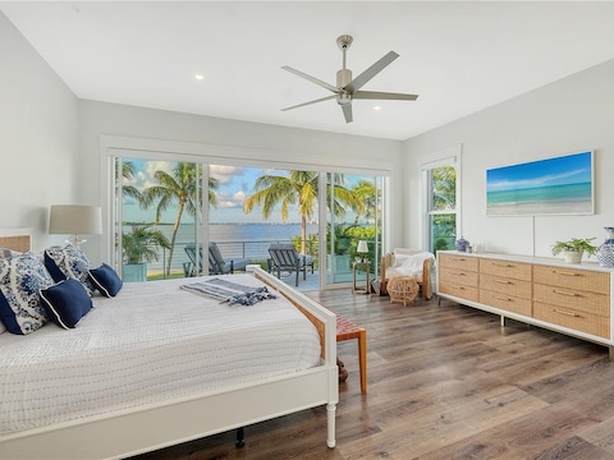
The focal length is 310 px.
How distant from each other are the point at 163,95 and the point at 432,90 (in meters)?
3.23

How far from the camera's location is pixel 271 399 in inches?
61.8

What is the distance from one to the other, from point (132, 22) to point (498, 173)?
4307mm

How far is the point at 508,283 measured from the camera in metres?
3.48

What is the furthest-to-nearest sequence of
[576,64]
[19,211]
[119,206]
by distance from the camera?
[119,206] > [576,64] > [19,211]

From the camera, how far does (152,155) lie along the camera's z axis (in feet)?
13.9

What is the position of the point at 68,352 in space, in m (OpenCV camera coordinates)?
(-1.02, 0.52, 1.33)

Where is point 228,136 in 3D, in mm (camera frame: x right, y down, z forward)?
(-1173, -1397, 4632)

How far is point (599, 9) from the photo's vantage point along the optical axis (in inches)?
91.3

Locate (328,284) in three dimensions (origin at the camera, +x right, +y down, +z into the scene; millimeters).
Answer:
(372, 967, 5537)

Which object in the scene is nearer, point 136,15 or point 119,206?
point 136,15

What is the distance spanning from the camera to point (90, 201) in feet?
13.1

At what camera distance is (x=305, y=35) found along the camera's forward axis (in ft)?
8.45

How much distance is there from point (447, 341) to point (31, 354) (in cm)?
316

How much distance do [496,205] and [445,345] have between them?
218 cm

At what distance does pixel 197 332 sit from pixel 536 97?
173 inches

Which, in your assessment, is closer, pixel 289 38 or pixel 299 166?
pixel 289 38

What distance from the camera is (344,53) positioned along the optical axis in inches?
105

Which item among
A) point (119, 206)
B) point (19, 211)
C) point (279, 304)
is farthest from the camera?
point (119, 206)

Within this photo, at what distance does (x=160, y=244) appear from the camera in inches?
174

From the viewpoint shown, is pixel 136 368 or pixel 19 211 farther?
pixel 19 211

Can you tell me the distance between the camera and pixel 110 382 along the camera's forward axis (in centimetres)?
132

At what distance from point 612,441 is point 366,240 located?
420 cm
